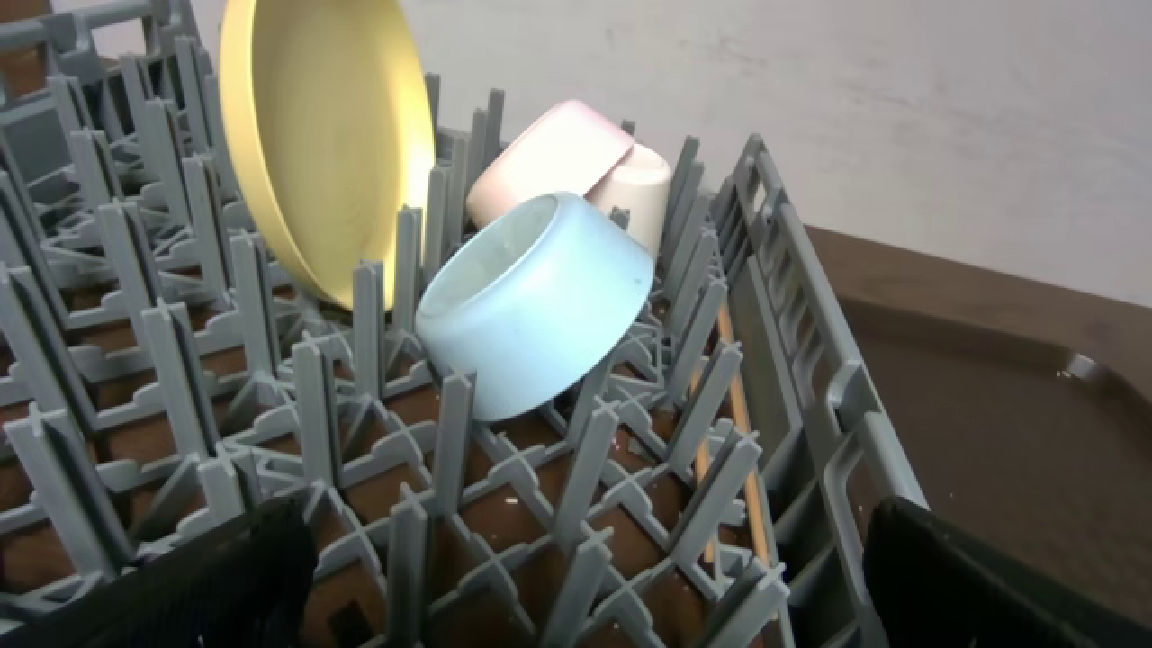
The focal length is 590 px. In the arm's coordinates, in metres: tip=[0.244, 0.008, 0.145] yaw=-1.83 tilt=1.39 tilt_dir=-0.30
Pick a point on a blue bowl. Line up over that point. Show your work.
Blue bowl: at (539, 296)
Where the gripper would land: below the picture
Offset right in the picture ≈ -0.006 m
Offset up in the picture ≈ 0.130 m
Picture right, in the arm's axes = (cos(yaw), sin(yaw)) = (cos(-1.83), sin(-1.83)) = (-0.256, -0.967)
Picture up, in the arm's axes = (-sin(yaw), cos(yaw)) = (0.967, -0.256)
Move = offset right · picture right + offset up · picture up = -0.006 · (-0.256, -0.967) + 0.130 · (0.967, -0.256) = (0.127, -0.027) m
New position = tip + move = (0.244, 0.008) + (0.127, -0.027) = (0.371, -0.019) m
Length of the move = √(0.127² + (-0.027)²) = 0.130 m
Lined up before moving (within 0.02 m)? 0.130 ≥ 0.02, so no
